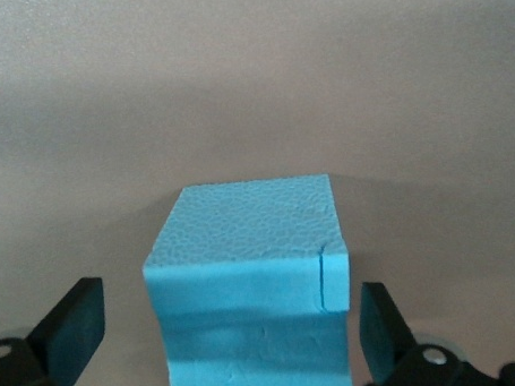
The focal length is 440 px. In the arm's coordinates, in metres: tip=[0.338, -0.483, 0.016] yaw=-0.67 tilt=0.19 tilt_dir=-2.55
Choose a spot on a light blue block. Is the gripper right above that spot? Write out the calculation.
Light blue block: at (245, 237)
Going straight down, the gripper lands at: (232, 304)
Gap right in the image: about 0.008 m
Gap up in the image: about 0.038 m
Image right, in the arm's axes = (cos(yaw), sin(yaw)) = (cos(-0.67), sin(-0.67)) = (0.784, -0.621)
Image up, in the arm's axes = (-sin(yaw), cos(yaw)) = (0.621, 0.784)
Move = gap right * image right + gap up * image up = 0.008 * (0.784, -0.621) + 0.038 * (0.621, 0.784) = (0.030, 0.025) m
Target = tip + move = (0.338, -0.483) + (0.030, 0.025) = (0.368, -0.458) m
Length of the move = sqrt(0.030^2 + 0.025^2) = 0.039 m
Lined up (within 0.02 m)? 0.039 >= 0.02, so no
